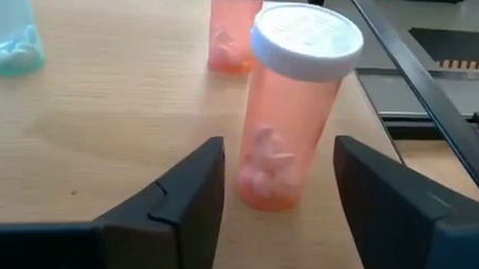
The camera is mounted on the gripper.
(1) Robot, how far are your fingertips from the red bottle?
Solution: The red bottle is 2.7 cm away.
